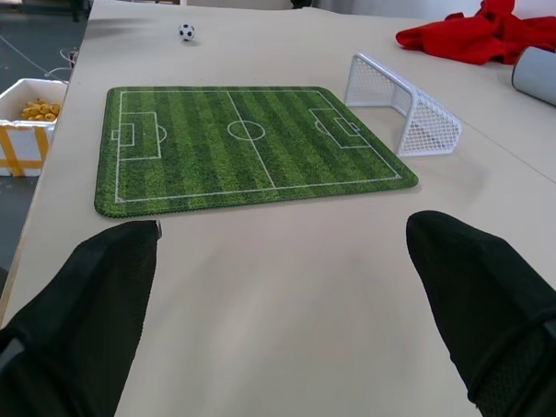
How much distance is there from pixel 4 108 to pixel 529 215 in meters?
1.66

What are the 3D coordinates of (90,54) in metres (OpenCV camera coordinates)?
(-0.225, -0.185, 0.427)

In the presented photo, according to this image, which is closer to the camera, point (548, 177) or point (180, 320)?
point (180, 320)

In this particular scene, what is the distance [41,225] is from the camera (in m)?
0.20

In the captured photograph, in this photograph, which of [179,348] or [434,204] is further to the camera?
[434,204]

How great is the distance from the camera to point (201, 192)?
0.24m

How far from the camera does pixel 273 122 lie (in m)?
0.33

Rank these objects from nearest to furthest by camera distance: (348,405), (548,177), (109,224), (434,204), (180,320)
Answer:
(348,405) → (180,320) → (109,224) → (434,204) → (548,177)

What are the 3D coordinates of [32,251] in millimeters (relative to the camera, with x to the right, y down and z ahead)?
(-131, 23, 189)

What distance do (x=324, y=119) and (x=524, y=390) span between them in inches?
12.37

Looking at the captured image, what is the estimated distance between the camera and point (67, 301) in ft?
0.20

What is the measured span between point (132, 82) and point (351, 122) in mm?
229

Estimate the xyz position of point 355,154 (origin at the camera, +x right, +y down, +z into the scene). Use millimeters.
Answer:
(65, -46, 306)

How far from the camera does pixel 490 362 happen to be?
68mm

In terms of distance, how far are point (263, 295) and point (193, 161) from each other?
13.2 cm

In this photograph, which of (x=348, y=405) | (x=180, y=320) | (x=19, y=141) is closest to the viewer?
(x=348, y=405)

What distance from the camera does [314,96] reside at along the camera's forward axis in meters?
0.40

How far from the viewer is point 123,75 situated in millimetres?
385

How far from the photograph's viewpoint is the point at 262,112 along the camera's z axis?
1.144 ft

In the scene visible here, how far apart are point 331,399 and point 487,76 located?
58.4cm

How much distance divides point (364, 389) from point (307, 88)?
0.34 m

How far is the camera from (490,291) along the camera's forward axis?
68 mm

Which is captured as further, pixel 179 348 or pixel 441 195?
pixel 441 195
